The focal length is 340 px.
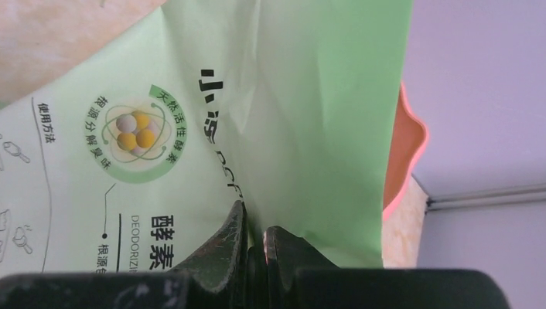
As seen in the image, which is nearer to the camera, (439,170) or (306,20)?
(306,20)

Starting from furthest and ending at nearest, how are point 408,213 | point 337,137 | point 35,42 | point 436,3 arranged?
point 408,213 → point 436,3 → point 35,42 → point 337,137

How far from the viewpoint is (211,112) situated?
0.142 metres

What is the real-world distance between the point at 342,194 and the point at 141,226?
106 mm

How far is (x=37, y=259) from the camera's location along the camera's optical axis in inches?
6.02

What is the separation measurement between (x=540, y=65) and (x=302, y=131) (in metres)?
0.573

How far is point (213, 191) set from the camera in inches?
6.18

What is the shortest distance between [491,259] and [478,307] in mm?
785

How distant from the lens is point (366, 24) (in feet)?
0.298

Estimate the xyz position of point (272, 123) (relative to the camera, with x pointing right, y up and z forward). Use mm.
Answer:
(0, 10, 109)

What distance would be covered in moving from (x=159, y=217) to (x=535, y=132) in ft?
2.217

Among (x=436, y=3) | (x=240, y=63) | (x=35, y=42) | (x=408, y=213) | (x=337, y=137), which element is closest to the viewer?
(x=337, y=137)

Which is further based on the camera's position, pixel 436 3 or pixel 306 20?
pixel 436 3

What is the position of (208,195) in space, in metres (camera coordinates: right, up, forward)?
(-0.030, -0.020, 0.157)

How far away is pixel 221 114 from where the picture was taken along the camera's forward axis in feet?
0.449

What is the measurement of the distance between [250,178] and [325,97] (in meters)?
0.045

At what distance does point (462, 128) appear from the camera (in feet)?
2.100

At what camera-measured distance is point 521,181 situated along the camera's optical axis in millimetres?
684

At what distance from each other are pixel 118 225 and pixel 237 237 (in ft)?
0.287

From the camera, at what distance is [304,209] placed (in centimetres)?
10.3

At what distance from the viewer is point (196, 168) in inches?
6.24

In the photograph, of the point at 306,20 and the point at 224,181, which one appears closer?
the point at 306,20

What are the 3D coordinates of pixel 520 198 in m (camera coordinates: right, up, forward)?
(0.517, -0.093, 0.691)
